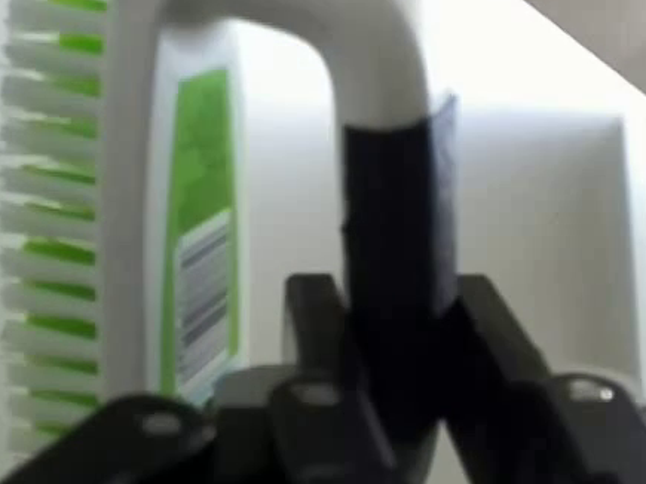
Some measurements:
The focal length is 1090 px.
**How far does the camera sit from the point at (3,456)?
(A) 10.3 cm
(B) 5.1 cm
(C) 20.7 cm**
(C) 20.7 cm

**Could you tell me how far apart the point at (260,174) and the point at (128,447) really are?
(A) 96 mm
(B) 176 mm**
(B) 176 mm

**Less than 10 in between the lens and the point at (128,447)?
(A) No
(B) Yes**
(B) Yes

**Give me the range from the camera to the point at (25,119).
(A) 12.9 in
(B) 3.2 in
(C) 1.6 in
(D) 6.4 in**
(D) 6.4 in

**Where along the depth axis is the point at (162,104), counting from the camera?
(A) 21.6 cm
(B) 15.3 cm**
(B) 15.3 cm

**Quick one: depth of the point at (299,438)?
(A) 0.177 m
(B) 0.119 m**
(B) 0.119 m

